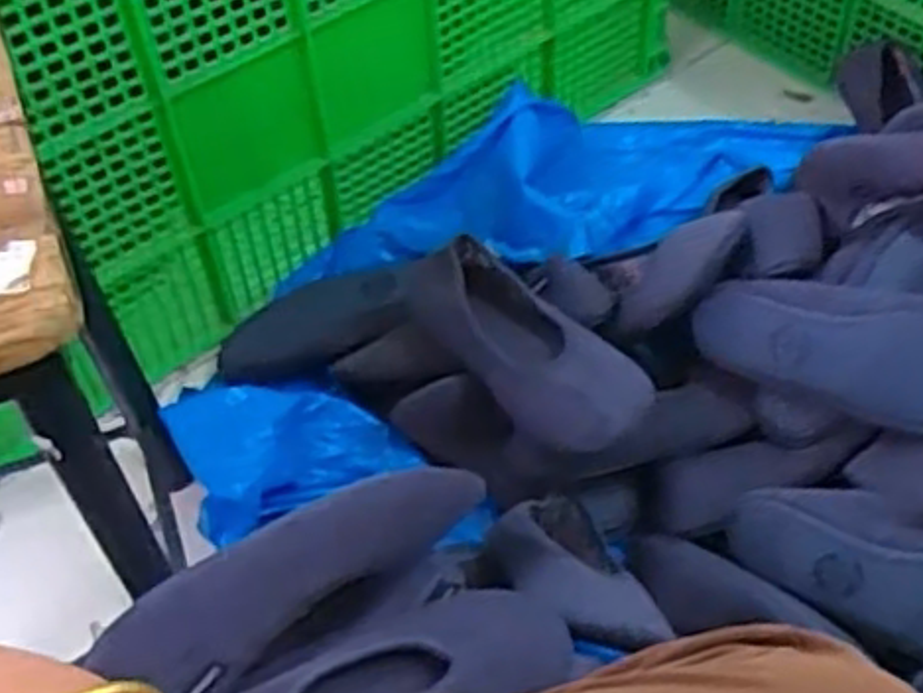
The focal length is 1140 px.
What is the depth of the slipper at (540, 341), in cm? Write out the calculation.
Opposite edges: (406, 268), (629, 436)
True size across the view ≈ 23.4 cm
Size in pixels = √((629 − 406)² + (436 − 268)²) = 279 px
Distance = focal length × true size ÷ size in pixels = 1140 × 23.4 ÷ 279 = 95.6 cm
